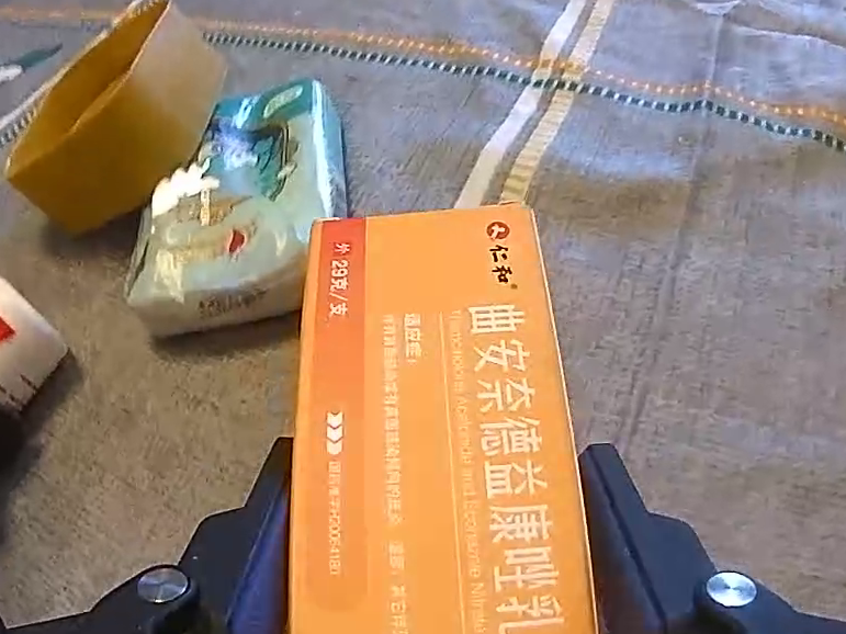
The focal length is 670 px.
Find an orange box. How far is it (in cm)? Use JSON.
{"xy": [442, 615], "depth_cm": 8.6}
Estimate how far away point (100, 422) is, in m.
0.151
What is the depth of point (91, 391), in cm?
15.7
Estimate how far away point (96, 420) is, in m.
0.152
